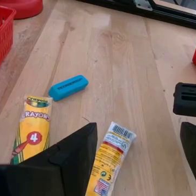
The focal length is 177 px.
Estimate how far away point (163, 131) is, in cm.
25.9
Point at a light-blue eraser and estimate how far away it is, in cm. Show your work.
Pixel: (67, 86)
Edges: (49, 96), (86, 79)
Apparent size = sqrt((86 - 49)^2 + (96 - 79)^2) = 41 px
Physical size ≈ 6.0 cm
Distance = focal length * physical size / apparent size = 177 * 6.0 / 41 = 25.9 cm
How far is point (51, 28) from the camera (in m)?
0.361
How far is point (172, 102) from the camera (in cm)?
30.5
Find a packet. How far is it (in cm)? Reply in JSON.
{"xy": [109, 155], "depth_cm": 19.3}
